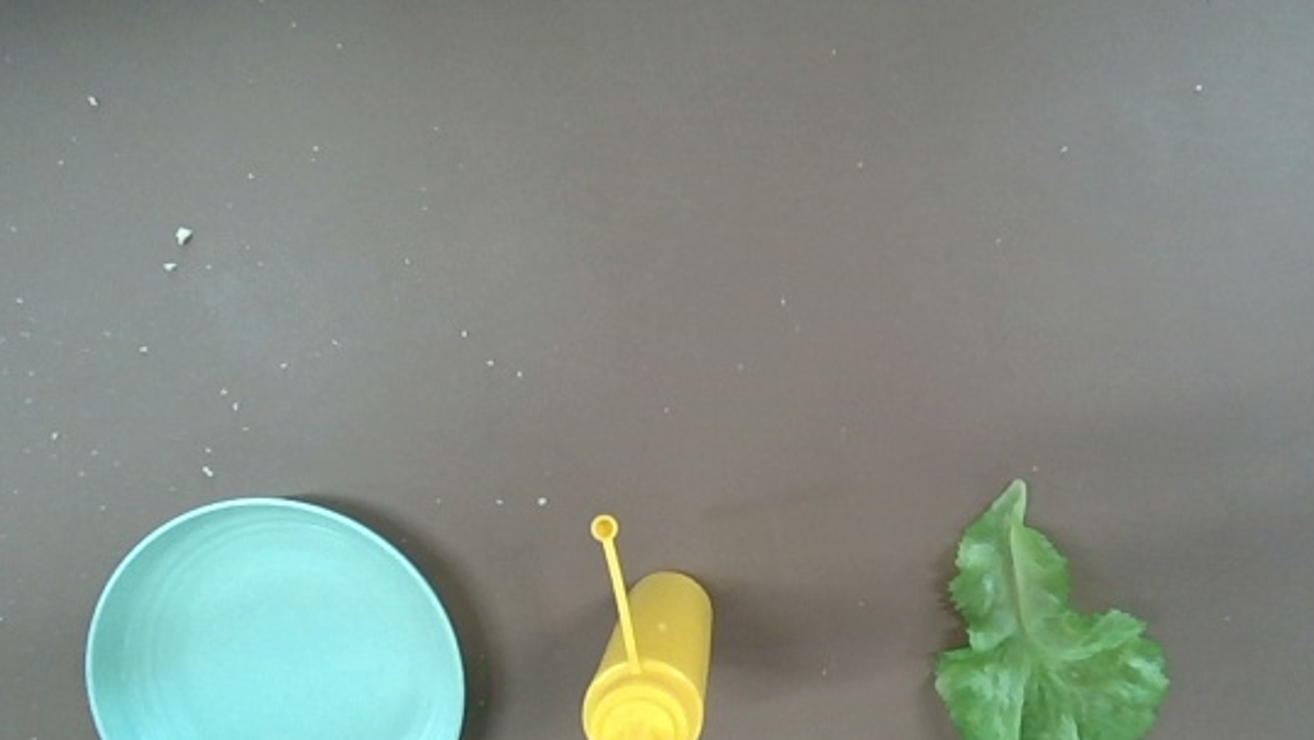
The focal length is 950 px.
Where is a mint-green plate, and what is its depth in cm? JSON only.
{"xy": [277, 658], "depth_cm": 50.8}
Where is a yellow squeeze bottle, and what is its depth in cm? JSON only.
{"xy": [646, 699], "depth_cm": 35.8}
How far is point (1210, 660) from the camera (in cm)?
51.1
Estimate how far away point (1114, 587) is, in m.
0.505
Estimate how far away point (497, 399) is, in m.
0.492
